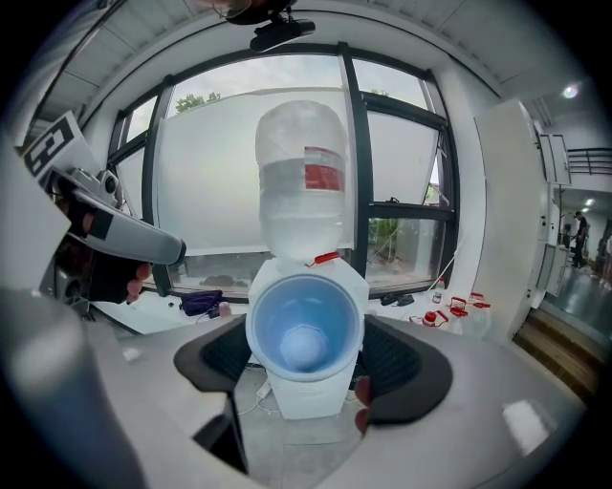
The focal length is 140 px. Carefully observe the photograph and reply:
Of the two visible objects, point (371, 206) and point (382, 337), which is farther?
point (371, 206)

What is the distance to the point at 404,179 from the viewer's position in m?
1.03

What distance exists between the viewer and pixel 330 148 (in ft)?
0.98

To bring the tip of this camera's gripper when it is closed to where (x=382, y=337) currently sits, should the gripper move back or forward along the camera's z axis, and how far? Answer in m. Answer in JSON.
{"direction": "back", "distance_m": 0.044}

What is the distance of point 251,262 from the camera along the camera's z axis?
1080mm

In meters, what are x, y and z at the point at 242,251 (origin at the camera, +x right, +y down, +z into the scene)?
(-0.452, 0.059, 0.971)

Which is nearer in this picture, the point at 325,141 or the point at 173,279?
the point at 325,141

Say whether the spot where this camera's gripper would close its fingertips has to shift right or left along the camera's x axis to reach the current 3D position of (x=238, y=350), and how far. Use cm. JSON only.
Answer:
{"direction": "left", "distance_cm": 3.3}

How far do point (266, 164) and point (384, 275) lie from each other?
1360 mm

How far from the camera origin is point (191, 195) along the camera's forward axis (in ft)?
2.88

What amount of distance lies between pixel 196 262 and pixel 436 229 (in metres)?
2.18

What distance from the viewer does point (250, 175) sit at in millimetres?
873

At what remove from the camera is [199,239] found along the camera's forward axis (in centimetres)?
94.3

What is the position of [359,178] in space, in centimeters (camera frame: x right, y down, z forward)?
(32.5, -40.5, 82.5)

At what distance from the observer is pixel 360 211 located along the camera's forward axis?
2.852 ft

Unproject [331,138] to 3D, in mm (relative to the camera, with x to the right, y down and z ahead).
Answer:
(58, -246, 295)

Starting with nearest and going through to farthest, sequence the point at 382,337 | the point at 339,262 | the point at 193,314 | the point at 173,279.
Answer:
the point at 382,337, the point at 339,262, the point at 193,314, the point at 173,279

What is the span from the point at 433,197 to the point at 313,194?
4.755 ft

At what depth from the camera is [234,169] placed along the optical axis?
860 millimetres

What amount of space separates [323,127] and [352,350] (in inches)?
15.56

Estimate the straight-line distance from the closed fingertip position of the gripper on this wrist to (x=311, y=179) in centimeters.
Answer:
27.1

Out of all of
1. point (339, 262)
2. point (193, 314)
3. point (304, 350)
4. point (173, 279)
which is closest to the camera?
point (304, 350)

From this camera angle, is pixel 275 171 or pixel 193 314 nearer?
pixel 275 171

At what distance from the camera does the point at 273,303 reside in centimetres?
9.3

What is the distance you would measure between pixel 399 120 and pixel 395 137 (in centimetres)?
15.5

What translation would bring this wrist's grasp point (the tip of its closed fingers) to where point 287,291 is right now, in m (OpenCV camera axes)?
(-0.006, -0.020, -0.011)

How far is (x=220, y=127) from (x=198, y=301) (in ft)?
4.08
